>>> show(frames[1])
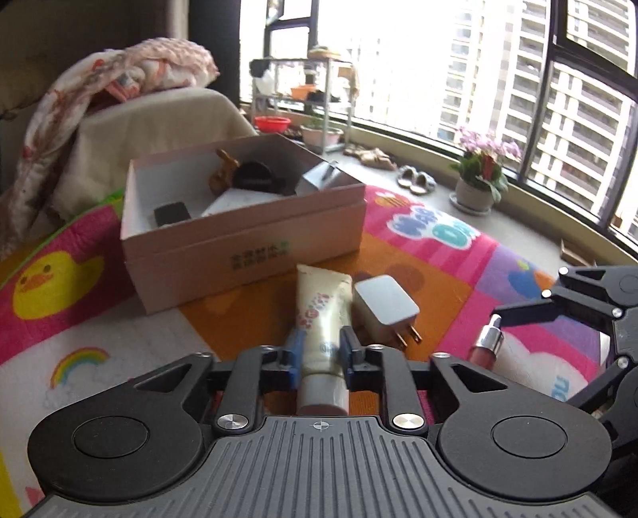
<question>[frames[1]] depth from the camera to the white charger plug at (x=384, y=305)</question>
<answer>0.203 m.</answer>
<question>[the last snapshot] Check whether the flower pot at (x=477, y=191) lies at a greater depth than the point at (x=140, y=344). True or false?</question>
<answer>True.</answer>
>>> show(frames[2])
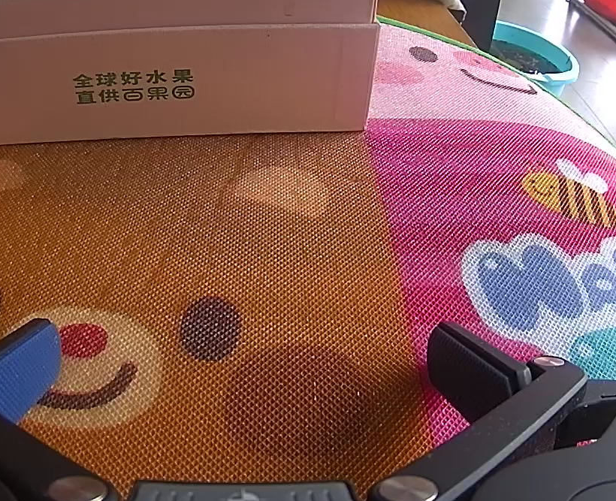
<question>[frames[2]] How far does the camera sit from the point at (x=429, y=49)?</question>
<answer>0.321 m.</answer>
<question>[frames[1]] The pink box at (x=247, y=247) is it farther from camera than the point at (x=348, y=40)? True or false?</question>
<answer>False.</answer>
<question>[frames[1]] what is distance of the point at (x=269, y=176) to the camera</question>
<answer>0.322 m.</answer>
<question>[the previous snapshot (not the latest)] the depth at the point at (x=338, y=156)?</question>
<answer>2.212 m.</answer>
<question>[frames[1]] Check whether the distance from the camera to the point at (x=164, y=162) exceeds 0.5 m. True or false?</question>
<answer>False.</answer>
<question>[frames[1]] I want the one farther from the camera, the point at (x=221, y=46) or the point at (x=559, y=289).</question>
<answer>The point at (x=221, y=46).</answer>
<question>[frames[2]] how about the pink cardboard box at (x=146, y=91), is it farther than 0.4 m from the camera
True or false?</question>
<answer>False.</answer>
